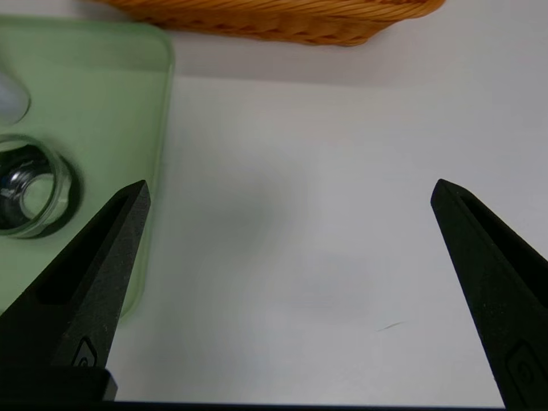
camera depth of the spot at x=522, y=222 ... 12.5 inches
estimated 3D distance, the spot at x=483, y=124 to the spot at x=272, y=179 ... 7.7 inches
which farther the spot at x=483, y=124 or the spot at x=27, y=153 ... the spot at x=483, y=124
